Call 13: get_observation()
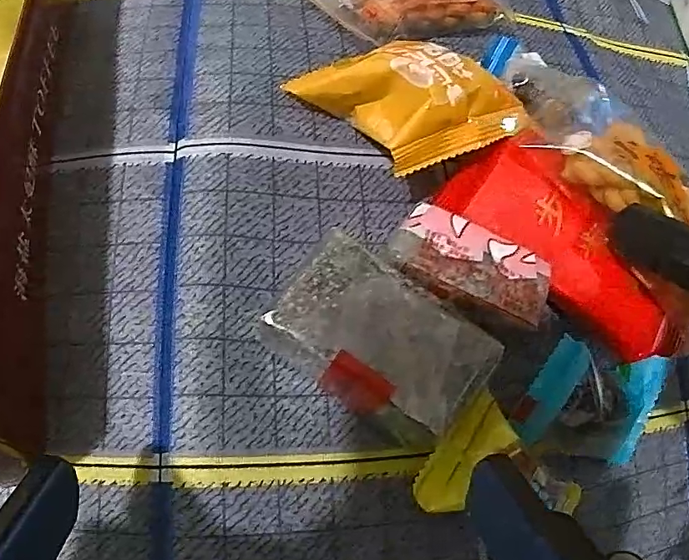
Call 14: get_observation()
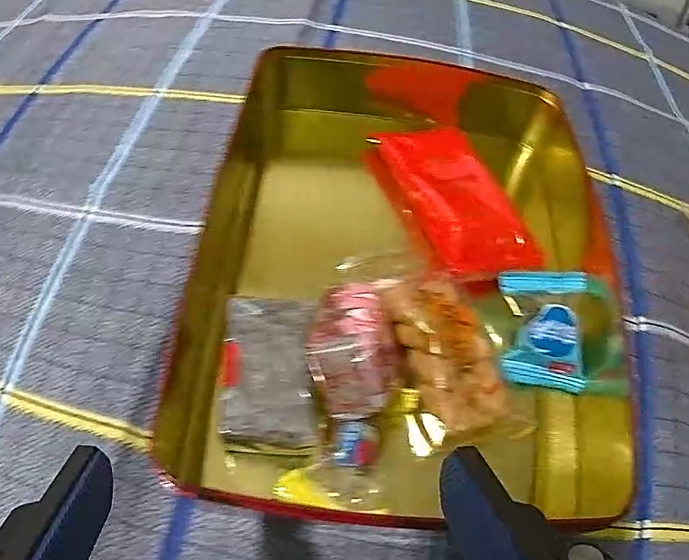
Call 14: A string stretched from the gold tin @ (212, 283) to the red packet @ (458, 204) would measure 129 millimeters.
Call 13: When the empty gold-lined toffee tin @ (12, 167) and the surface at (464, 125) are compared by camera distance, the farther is the surface at (464, 125).
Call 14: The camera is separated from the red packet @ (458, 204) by 256 millimeters.
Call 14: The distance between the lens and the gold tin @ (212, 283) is 208 millimeters.
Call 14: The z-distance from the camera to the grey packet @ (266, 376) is 189 millimeters.
